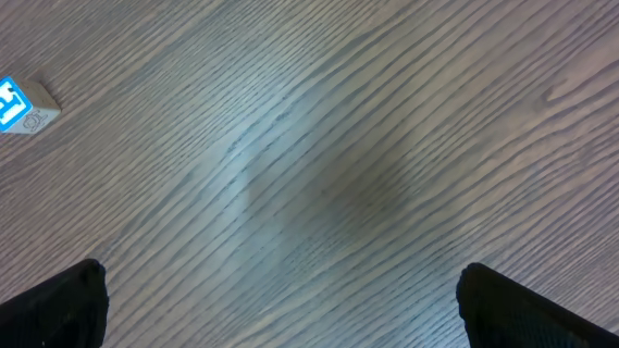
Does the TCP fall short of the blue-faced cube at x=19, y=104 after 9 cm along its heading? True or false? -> true
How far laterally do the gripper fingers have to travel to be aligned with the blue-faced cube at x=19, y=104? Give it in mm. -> left: 194 mm
